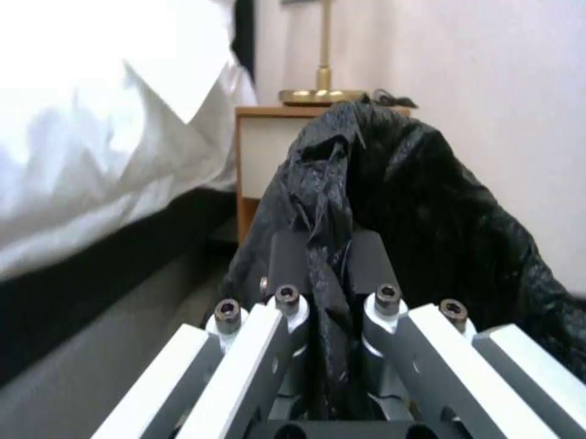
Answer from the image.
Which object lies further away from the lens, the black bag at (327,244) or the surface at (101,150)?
The surface at (101,150).
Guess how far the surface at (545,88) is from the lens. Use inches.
30.9 in.
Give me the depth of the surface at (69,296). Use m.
0.437 m.
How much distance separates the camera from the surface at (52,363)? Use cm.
42.8 cm.
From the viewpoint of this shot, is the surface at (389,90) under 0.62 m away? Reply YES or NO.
NO.
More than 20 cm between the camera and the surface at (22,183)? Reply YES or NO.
YES.
